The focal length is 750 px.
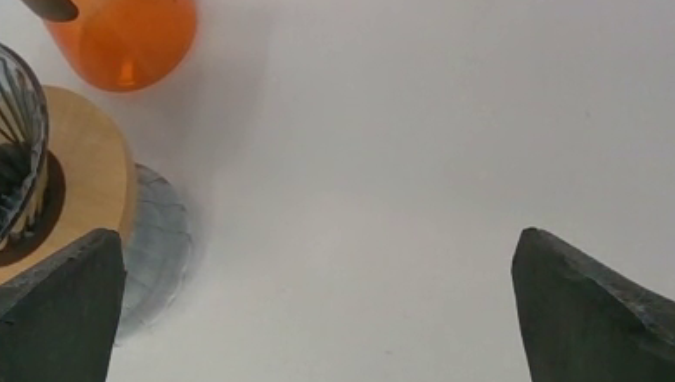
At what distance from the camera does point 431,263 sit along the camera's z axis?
395 millimetres

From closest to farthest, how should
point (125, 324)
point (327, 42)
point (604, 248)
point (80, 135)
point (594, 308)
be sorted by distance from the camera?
point (594, 308)
point (80, 135)
point (604, 248)
point (125, 324)
point (327, 42)

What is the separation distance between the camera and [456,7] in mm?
441

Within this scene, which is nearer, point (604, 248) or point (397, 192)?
point (604, 248)

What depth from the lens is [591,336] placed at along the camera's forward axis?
4.23 inches

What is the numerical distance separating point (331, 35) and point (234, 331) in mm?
184

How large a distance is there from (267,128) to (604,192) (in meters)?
0.19

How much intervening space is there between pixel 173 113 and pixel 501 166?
0.20 meters

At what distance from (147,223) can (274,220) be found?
0.232 ft

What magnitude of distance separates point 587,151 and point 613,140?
0.048 feet

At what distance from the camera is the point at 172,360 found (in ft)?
1.34

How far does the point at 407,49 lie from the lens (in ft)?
1.44

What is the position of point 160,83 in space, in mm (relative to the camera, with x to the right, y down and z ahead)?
(-112, -68, 467)

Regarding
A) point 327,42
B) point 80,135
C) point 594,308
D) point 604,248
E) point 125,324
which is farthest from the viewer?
point 327,42

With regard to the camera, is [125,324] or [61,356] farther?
[125,324]

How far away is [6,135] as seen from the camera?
336 mm

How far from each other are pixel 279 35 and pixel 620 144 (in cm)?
20.9

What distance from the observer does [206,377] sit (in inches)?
15.76

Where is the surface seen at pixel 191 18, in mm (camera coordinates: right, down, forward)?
(-93, -110, 467)

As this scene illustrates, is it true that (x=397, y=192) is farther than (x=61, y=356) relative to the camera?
Yes

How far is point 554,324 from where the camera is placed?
0.12 metres

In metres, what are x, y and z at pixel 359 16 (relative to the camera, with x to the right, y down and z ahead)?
(0.013, -0.107, 0.452)

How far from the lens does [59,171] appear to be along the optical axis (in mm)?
334
